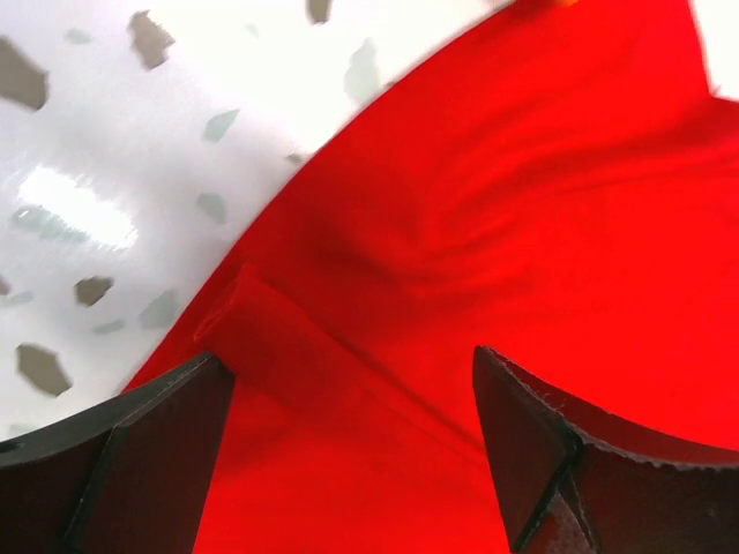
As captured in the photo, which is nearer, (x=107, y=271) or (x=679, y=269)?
(x=107, y=271)

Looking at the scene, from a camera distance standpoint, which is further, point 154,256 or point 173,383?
point 154,256

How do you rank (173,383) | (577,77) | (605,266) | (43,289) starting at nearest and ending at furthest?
(173,383)
(43,289)
(577,77)
(605,266)

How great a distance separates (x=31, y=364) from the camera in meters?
0.148

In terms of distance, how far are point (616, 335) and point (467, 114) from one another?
0.131m

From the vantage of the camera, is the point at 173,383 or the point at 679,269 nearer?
the point at 173,383

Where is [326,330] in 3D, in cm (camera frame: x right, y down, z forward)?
(-2.0, 1.9, 17.3)

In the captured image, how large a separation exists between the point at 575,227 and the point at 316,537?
0.580 ft

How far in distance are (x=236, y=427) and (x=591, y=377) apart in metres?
0.167

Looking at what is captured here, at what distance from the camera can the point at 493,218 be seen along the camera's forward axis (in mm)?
176

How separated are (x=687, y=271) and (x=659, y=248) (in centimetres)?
2.5

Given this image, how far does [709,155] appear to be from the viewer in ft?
0.637

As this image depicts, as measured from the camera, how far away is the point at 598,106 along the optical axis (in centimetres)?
17.4

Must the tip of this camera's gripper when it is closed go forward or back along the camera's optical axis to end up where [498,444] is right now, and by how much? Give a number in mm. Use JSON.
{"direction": "back", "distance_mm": 30}

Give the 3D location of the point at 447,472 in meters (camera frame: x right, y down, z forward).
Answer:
(0.033, 0.089, 0.208)

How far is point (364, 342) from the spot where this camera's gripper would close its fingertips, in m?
0.031

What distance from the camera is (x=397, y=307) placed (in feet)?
0.581

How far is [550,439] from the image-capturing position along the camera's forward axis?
84mm

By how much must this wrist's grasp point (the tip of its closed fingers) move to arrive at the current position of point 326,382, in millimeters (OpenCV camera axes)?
(-12, 15, 27)

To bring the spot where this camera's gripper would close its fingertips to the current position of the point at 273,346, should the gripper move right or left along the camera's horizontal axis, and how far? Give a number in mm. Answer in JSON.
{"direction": "left", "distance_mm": 29}

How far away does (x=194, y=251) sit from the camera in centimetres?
15.1

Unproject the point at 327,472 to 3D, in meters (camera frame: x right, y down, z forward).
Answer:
(-0.021, 0.081, 0.190)

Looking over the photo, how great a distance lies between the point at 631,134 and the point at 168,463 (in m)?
0.198

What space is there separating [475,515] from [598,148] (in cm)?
17.8

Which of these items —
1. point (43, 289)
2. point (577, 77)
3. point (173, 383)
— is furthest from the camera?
point (577, 77)

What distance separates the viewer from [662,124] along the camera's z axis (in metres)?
0.183

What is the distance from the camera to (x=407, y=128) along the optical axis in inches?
6.16
